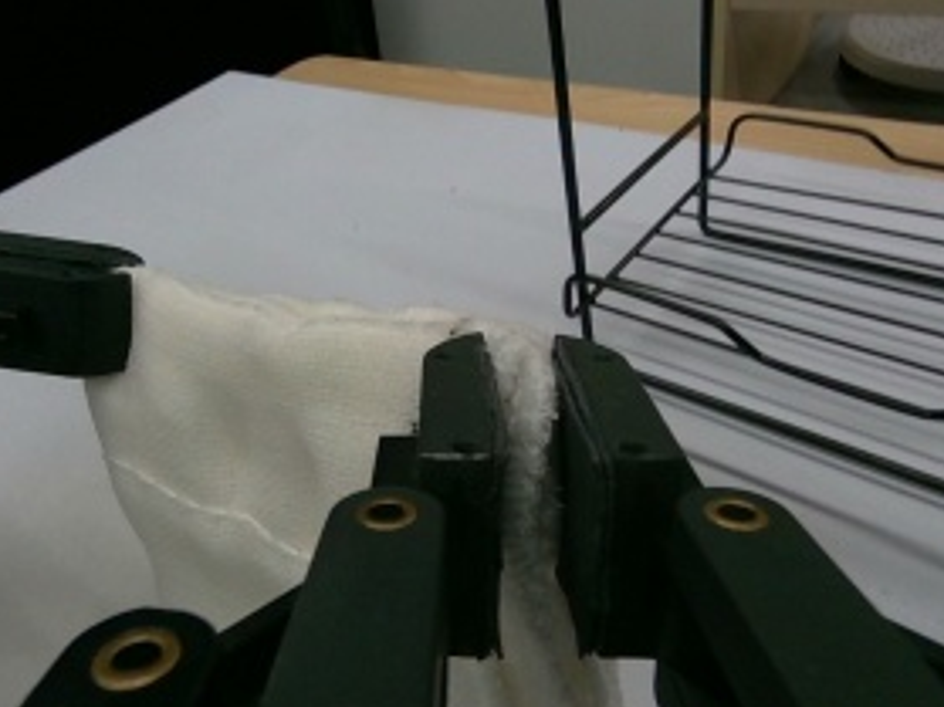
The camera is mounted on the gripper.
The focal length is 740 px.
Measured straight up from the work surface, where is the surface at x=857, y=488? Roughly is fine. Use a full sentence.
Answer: Measured up from the work surface, the surface at x=857, y=488 is at 0 mm.
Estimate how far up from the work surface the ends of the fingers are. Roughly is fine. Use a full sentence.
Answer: To bring its tips level with the work surface, the hand must descend 131 mm.
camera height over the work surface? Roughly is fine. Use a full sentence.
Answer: The lens's height over the work surface is 209 mm.
